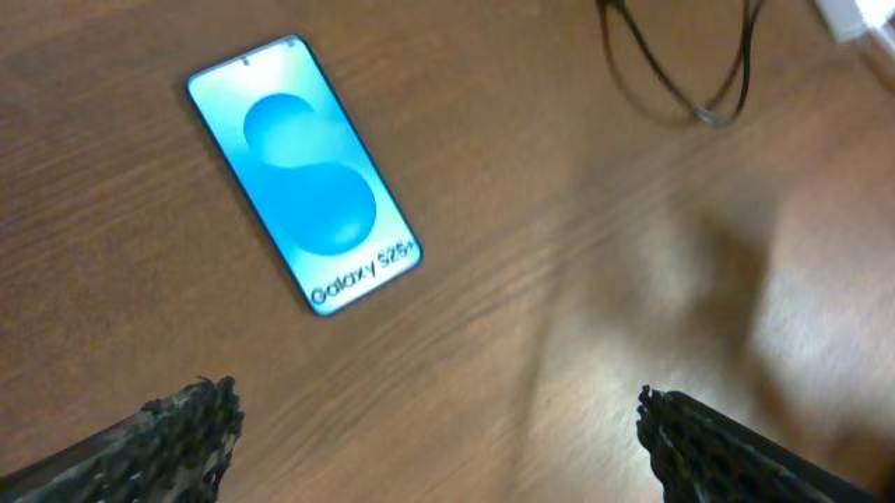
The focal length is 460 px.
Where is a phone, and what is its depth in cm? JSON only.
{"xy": [262, 95], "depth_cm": 26.7}
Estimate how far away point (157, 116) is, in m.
0.26
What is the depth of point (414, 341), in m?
0.28
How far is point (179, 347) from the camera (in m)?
0.25
